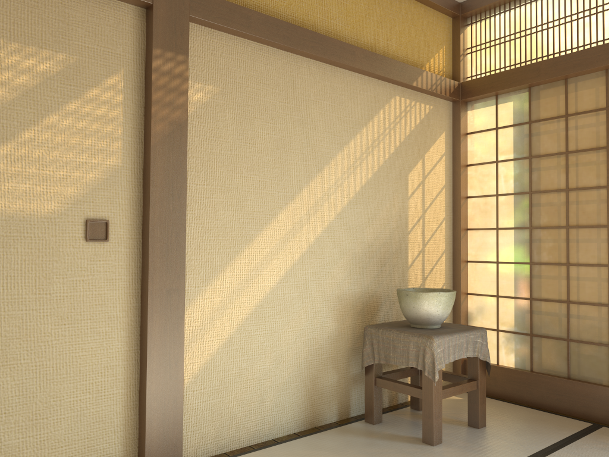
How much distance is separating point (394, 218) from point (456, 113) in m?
1.08

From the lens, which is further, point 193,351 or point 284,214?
point 284,214

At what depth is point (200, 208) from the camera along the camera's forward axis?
2.72 metres

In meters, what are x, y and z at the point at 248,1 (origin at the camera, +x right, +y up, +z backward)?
(-0.31, 1.26, -2.94)

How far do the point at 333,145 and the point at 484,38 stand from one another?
168 centimetres

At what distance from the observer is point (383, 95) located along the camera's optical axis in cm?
363

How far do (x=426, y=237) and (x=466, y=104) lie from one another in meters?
1.13

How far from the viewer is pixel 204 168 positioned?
2.74 metres

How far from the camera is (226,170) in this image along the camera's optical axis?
2.82 meters

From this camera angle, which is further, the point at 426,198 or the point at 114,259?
the point at 426,198

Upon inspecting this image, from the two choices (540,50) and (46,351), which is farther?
(540,50)

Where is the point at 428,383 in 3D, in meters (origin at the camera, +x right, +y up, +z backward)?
(0.68, -0.85, -2.89)

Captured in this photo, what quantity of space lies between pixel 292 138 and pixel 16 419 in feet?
6.45

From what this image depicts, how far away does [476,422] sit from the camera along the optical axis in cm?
315

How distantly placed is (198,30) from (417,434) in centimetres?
254

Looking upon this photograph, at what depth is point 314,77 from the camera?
3235 millimetres

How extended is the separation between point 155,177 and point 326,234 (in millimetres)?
1178

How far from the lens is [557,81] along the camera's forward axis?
3.61 meters

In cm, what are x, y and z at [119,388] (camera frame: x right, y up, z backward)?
(-85, -74, -244)

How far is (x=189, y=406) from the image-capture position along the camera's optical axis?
2652mm

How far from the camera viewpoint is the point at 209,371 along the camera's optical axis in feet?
8.95

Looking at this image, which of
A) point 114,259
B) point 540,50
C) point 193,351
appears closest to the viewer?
point 114,259

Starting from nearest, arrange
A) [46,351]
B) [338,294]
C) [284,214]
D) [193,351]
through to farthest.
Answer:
[46,351], [193,351], [284,214], [338,294]
